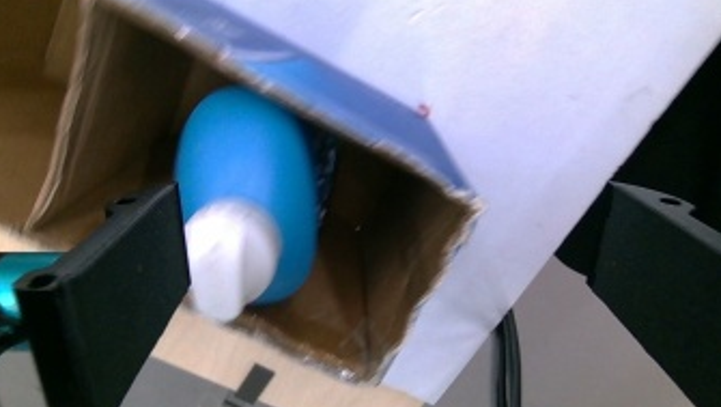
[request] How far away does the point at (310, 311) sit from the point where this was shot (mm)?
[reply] around 232 mm
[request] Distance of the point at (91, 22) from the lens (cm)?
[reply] around 14.9 cm
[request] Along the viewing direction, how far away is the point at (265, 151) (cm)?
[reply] around 18.0 cm
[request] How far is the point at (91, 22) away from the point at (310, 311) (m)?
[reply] around 0.153 m
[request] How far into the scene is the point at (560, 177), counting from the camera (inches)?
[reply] around 13.6 in
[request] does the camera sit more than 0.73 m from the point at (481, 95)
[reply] no
